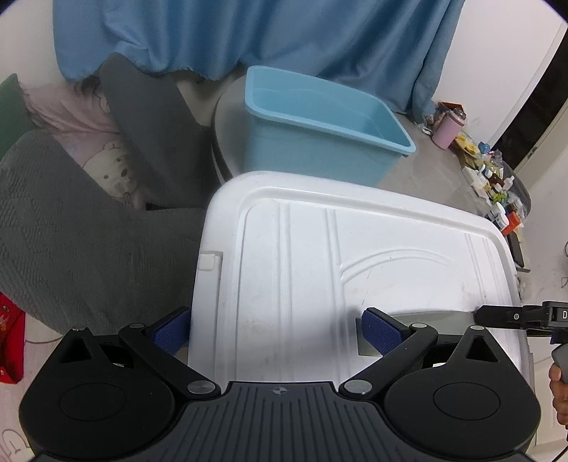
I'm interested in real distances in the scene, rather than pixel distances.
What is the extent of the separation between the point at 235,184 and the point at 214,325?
0.096 meters

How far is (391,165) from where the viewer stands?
44.6 centimetres

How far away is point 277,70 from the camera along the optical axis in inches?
18.53

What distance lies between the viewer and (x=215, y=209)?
6.45 inches

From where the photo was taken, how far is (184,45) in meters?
0.728

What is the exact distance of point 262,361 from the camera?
0.128 m

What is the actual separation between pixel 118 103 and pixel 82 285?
1.624 ft

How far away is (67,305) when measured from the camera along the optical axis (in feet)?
1.443

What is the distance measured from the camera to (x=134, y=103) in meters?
0.628

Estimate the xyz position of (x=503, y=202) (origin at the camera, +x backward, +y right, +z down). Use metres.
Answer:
(-0.767, 0.885, -0.180)

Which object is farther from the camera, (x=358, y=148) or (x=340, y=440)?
(x=358, y=148)

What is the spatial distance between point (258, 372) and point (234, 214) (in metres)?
0.094

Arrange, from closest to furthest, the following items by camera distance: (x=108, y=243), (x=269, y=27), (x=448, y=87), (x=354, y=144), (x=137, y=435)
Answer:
(x=137, y=435), (x=354, y=144), (x=108, y=243), (x=269, y=27), (x=448, y=87)

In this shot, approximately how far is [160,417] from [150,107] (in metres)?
0.925

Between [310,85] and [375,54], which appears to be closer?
[310,85]

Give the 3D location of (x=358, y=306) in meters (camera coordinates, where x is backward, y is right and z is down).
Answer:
(-0.158, 0.049, 0.036)

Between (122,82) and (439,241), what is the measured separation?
2.733 feet

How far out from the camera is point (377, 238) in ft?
0.612

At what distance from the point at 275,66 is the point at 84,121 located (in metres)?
0.884

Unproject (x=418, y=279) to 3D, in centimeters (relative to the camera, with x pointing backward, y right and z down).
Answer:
(-18.0, 10.4, 2.4)

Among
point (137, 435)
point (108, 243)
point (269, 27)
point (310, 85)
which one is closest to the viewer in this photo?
point (137, 435)

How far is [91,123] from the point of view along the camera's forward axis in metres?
0.889

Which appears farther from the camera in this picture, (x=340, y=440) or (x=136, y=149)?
(x=136, y=149)
